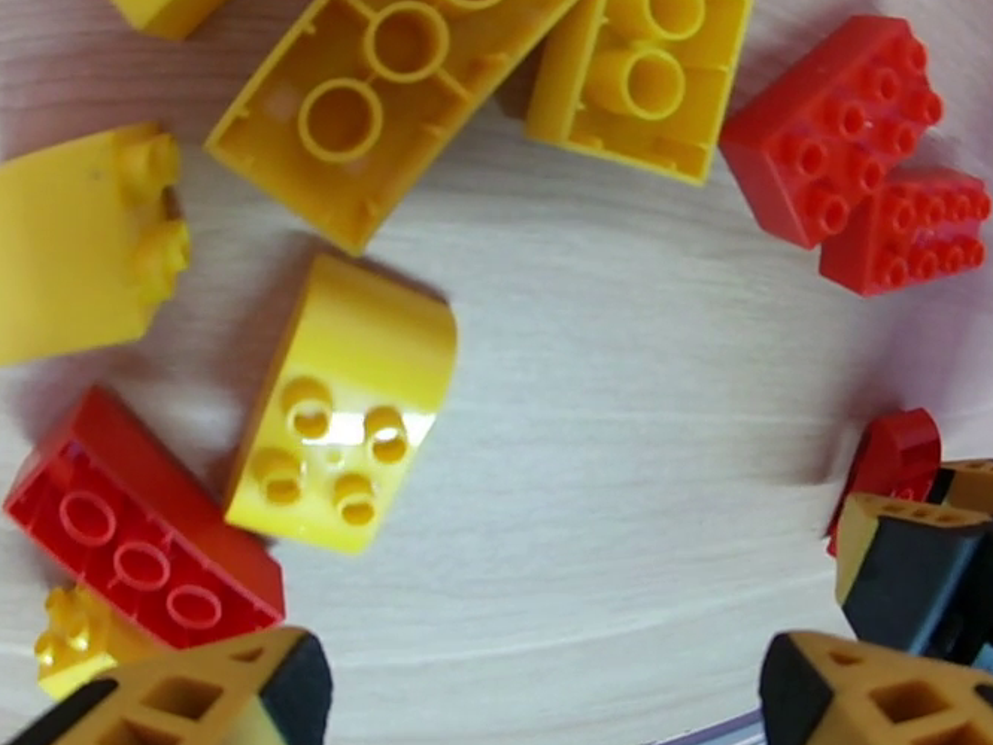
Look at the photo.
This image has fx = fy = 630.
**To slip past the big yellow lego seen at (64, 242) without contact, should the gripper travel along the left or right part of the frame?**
Right

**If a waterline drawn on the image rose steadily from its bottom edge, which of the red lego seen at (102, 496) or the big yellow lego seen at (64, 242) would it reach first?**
The red lego

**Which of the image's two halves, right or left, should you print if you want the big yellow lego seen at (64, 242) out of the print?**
Right

